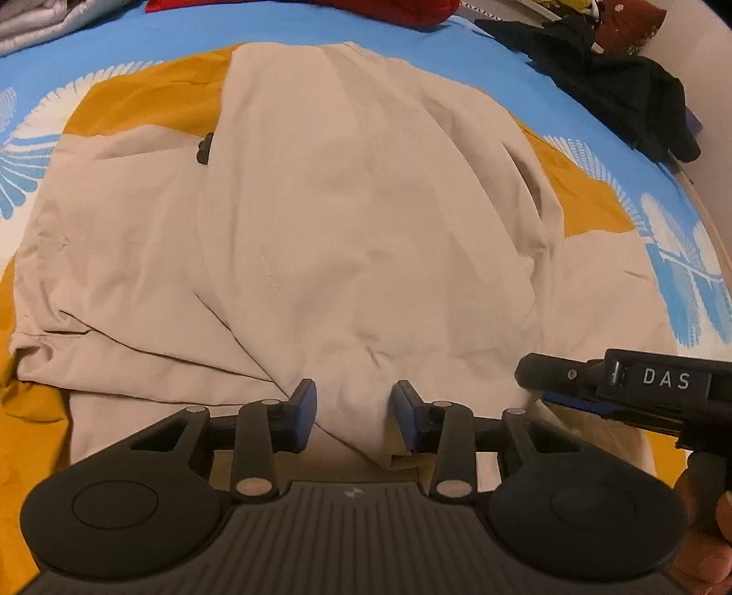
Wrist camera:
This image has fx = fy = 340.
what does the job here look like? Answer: folding or handling cloth
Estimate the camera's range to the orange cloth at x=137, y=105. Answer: Approximately 18.4 cm.
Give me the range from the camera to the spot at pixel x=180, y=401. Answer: Approximately 13.6 cm.
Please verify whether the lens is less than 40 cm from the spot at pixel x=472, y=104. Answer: Yes.
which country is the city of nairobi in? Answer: kenya
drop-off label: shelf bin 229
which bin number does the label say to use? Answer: bin 229
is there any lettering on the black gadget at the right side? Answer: yes, it has some letters printed on it.
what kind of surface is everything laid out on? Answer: a blue and white patterned sheet, maybe a bed
